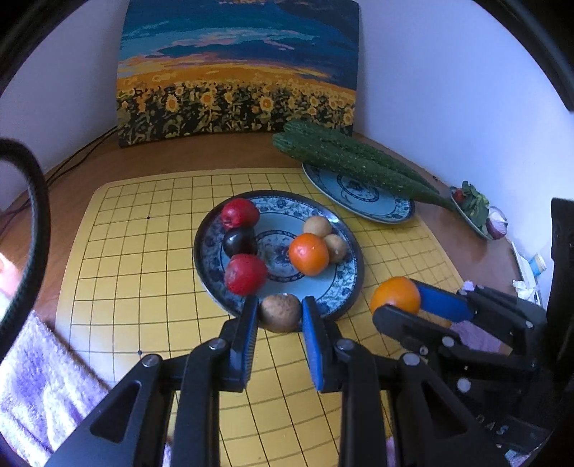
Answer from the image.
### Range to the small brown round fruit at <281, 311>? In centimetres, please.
About 10.8 cm.

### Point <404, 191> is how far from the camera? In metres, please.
About 0.262 m.

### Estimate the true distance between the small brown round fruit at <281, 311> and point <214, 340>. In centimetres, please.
About 3.9 cm.

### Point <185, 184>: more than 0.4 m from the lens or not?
No.

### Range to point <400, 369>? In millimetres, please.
About 61 mm.

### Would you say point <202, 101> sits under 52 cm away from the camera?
Yes.

